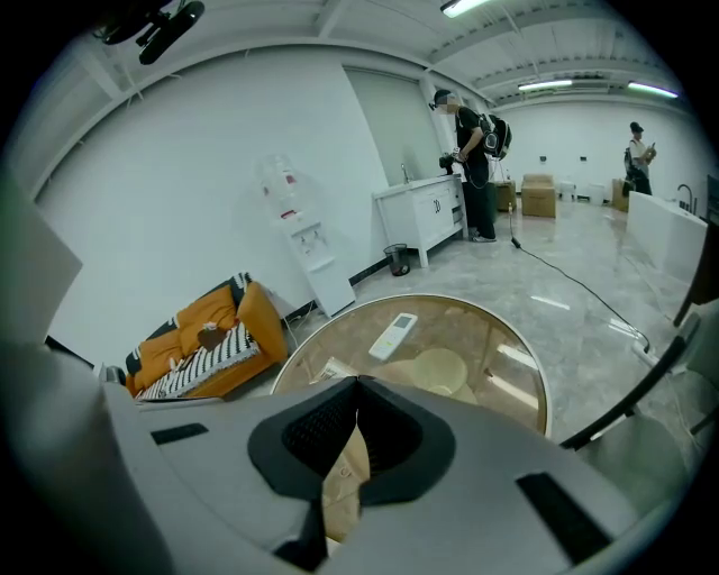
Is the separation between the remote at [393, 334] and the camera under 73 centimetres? Yep
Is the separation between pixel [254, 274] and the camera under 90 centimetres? Nope
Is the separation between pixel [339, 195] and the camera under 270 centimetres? Yep
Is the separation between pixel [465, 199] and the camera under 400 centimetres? Yep
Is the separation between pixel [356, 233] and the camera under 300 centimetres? Yep
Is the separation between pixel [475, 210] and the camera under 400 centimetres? Yep
